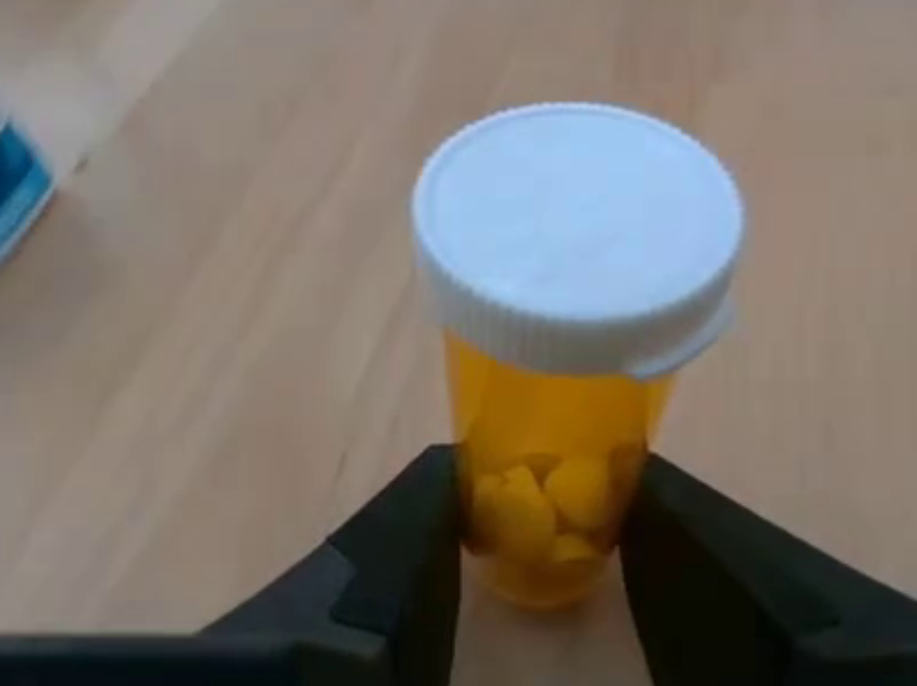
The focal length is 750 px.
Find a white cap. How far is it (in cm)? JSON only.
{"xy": [576, 199], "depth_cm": 5.7}
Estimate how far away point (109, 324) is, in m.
0.154
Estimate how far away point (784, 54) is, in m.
0.172
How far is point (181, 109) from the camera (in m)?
0.191
